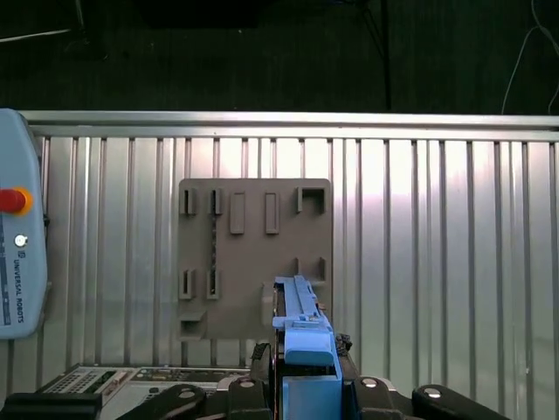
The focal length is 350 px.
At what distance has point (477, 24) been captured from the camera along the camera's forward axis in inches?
52.20

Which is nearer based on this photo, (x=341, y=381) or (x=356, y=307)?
(x=341, y=381)

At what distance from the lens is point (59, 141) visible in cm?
47.8

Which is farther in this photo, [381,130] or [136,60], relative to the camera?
[136,60]

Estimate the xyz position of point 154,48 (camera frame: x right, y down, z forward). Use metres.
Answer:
(-0.482, -0.634, 1.315)

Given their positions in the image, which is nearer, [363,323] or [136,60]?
[363,323]

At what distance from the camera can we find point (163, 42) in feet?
4.316

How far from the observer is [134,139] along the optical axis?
48.3 centimetres

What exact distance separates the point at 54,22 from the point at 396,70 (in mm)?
1321

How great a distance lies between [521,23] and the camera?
52.46 inches

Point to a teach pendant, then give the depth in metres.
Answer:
[18,253], 0.434 metres

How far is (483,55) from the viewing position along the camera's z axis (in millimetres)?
1321

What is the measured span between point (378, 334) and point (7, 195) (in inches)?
19.99

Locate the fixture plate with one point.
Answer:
(253, 253)

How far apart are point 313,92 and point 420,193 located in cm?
93.1

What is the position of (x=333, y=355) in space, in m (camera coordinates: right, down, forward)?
(0.020, 0.052, 0.126)

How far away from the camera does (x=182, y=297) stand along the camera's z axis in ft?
1.456

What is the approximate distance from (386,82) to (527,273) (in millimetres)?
998

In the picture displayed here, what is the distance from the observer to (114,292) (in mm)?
471
